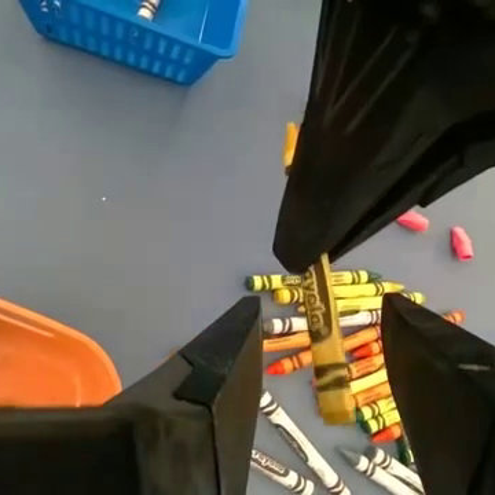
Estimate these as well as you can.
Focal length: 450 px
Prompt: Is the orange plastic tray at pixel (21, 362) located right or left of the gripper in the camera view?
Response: left

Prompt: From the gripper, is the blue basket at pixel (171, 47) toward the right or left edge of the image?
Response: left

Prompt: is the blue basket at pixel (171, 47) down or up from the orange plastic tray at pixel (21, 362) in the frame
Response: up

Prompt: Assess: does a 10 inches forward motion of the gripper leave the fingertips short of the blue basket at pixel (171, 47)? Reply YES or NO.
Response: NO.

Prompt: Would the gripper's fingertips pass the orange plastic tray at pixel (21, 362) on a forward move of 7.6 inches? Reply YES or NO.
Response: YES.

